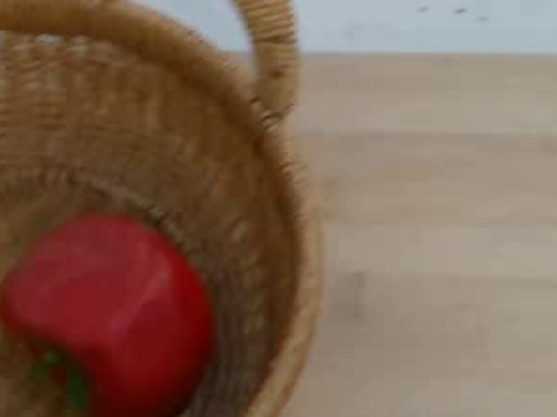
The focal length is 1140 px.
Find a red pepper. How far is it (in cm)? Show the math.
Location: (105, 296)
Edges: (42, 238), (191, 391)
Apparent size = √((191 − 42)² + (391 − 238)²) = 214 px
Actual size ≈ 8.0 cm
Depth = focal length × actual size ÷ apparent size = 1140 × 8.0 ÷ 214 = 42.6 cm
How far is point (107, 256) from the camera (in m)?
0.414
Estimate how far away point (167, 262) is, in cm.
41.2
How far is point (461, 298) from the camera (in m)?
0.476
